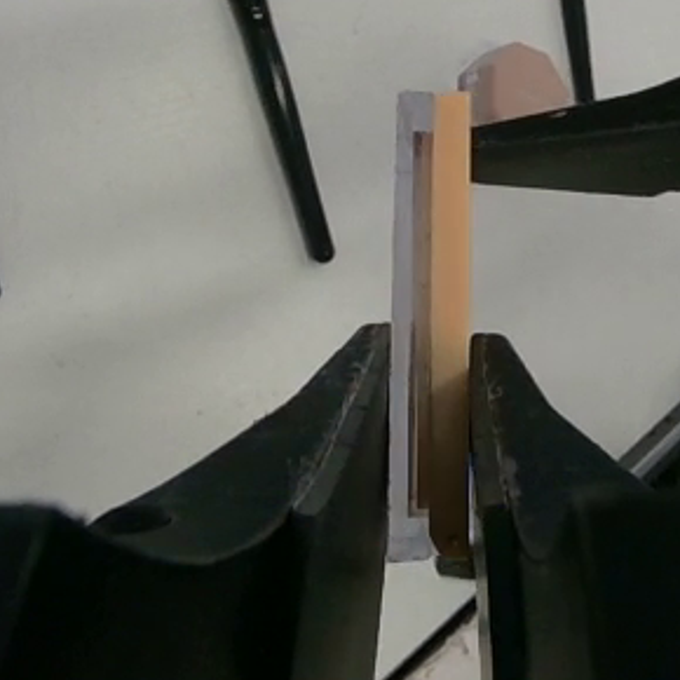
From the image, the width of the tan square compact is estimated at 1.1 centimetres.
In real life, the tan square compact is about 6.5 centimetres long.
